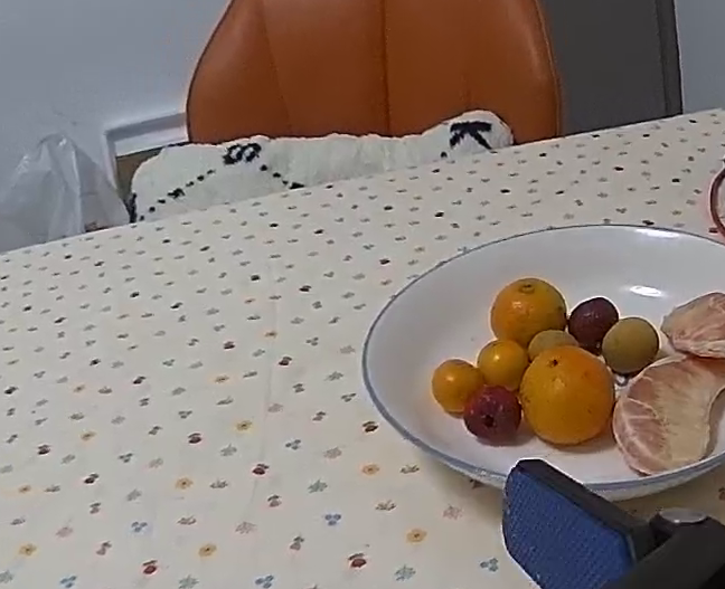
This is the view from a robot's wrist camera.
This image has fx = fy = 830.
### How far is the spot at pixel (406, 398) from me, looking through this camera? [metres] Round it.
0.38

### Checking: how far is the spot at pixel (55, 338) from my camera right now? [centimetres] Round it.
55

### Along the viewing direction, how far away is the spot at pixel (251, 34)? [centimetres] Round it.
102

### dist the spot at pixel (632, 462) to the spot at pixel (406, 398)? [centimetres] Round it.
11

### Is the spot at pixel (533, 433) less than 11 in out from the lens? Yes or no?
no

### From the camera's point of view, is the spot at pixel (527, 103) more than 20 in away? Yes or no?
yes

